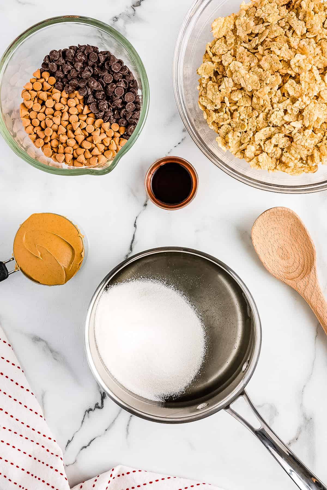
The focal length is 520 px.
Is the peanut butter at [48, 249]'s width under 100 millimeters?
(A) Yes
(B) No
(A) Yes
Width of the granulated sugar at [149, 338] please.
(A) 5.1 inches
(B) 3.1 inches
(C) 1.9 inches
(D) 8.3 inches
(A) 5.1 inches
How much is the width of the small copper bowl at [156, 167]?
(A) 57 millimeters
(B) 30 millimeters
(A) 57 millimeters
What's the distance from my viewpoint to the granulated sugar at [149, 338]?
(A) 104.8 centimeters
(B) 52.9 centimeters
(B) 52.9 centimeters
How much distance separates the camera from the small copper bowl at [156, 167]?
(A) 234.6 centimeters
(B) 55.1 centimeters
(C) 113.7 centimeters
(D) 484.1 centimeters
(B) 55.1 centimeters
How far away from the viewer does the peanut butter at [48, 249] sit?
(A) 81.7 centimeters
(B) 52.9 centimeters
(B) 52.9 centimeters
